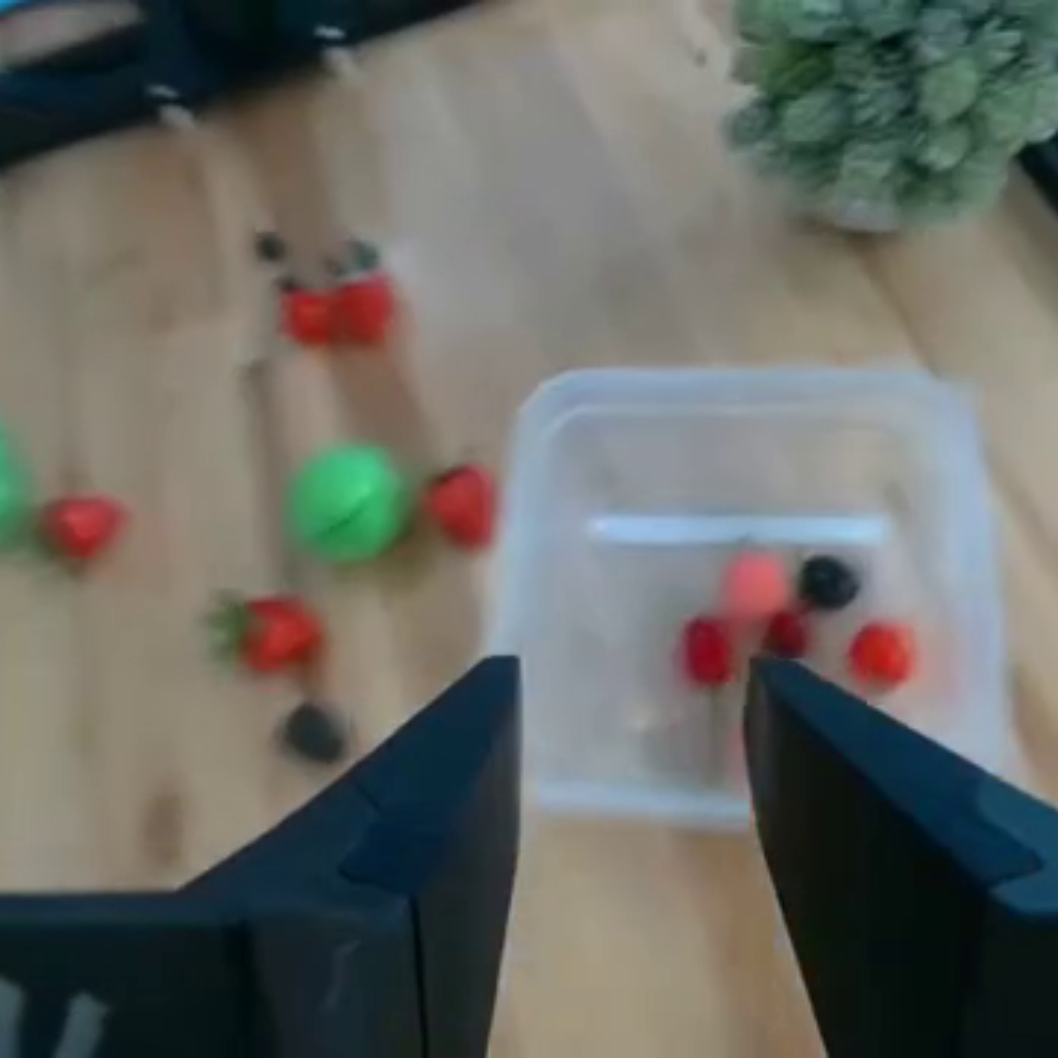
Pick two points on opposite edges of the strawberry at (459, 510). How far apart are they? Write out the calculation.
Real size ≈ 3.4 cm
Edge pixels: (459, 465), (459, 545)
Size in pixels = 545 − 465 = 80 px
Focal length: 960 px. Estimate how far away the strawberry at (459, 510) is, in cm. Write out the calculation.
Distance from the camera = focal length × real size ÷ size in pixels = 960 × 3.4 ÷ 80 = 40.8 cm
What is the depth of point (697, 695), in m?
0.379
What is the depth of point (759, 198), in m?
0.484
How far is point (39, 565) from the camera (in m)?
0.450
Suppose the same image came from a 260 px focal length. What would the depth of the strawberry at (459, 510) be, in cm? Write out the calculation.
Distance from the camera = focal length × real size ÷ size in pixels = 260 × 3.4 ÷ 80 = 11.1 cm
